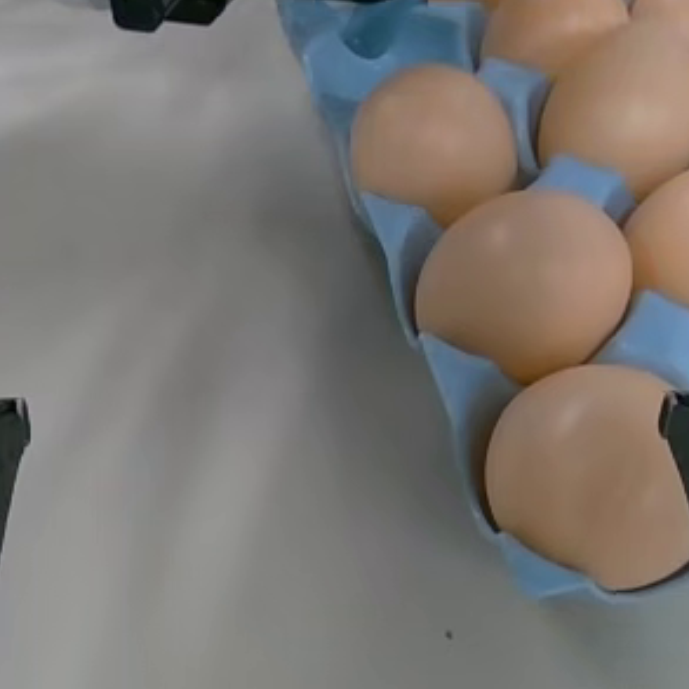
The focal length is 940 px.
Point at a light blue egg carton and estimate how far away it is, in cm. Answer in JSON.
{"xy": [349, 48], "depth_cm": 28.3}
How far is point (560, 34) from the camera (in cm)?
26.5
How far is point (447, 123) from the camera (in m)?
0.235
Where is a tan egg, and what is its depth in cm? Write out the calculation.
Location: (520, 290)
Edge pixels: (443, 233), (615, 325)
Apparent size = √((615 − 443)² + (325 − 233)²) = 195 px
Actual size ≈ 4.3 cm
Depth = focal length × actual size ÷ apparent size = 940 × 4.3 ÷ 195 = 20.7 cm
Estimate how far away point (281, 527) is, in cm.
19.9
